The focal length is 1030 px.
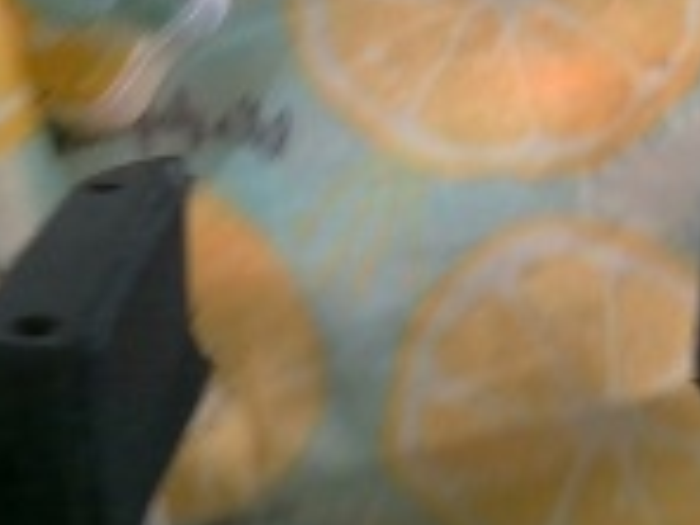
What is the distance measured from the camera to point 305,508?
138mm

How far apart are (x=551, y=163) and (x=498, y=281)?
0.057ft

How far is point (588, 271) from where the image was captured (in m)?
0.131

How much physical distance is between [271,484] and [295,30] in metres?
0.059

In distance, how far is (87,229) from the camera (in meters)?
0.089

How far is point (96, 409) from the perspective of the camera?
0.074 metres

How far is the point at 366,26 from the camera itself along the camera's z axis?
139mm

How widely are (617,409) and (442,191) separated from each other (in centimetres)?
3.6

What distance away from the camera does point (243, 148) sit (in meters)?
0.132

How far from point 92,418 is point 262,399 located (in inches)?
2.24

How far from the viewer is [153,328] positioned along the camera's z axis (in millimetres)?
86

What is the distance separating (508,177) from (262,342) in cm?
3.9

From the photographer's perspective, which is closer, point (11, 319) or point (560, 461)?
point (11, 319)

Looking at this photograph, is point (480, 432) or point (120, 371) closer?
point (120, 371)

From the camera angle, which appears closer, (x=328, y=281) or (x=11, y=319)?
(x=11, y=319)

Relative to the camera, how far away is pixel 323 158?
0.444ft

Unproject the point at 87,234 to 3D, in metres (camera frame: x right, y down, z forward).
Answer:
(-0.022, -0.002, 0.087)

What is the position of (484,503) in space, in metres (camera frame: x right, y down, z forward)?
(0.018, 0.033, 0.140)

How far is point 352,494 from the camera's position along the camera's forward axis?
0.451ft

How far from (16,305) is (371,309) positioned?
0.063 metres

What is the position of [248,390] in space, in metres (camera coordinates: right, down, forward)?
(-0.012, 0.016, 0.127)
